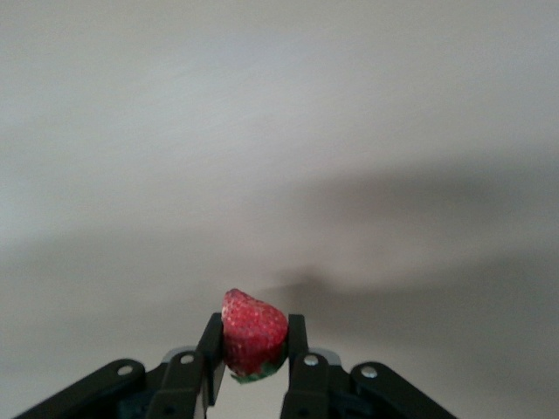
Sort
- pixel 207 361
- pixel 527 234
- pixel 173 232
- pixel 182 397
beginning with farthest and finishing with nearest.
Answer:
pixel 173 232
pixel 527 234
pixel 207 361
pixel 182 397

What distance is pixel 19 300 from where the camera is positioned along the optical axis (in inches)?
9.36

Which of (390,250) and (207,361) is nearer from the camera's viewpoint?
(207,361)

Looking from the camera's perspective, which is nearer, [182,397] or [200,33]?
[182,397]

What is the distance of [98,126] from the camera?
20.2 centimetres

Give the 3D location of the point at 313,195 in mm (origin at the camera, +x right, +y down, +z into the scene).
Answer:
(17, -8, 186)

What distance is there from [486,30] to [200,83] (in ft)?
0.476

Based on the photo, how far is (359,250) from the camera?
0.613 ft

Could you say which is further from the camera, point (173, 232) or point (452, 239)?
point (173, 232)

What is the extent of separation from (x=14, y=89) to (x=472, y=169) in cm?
27.1

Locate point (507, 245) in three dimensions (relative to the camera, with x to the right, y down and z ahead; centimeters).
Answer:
(11.6, 1.8, 17.3)

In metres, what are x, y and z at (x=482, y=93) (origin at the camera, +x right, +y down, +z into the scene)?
(0.098, -0.057, 0.163)

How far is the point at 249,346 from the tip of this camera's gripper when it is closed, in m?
0.032

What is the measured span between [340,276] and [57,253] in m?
0.187

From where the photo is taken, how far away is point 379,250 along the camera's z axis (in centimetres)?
18.5

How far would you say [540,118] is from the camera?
160 millimetres

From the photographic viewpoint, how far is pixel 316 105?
177 millimetres

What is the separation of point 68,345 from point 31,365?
39 mm

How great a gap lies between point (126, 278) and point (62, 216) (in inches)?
2.31

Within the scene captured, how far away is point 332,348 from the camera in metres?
0.200

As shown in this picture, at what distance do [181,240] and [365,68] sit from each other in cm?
14.2

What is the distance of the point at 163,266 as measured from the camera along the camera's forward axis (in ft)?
0.695

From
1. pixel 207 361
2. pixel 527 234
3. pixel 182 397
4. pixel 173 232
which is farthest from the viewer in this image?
pixel 173 232

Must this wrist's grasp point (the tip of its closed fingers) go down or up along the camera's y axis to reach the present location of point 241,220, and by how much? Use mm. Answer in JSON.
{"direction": "up", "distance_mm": 54}

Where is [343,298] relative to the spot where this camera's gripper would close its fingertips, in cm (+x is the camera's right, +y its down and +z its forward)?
(4.6, -1.0, 3.0)

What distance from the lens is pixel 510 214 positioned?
0.558 ft

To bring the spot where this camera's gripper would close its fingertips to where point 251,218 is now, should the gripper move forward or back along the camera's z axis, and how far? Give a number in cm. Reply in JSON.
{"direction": "forward", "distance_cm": 3.1}
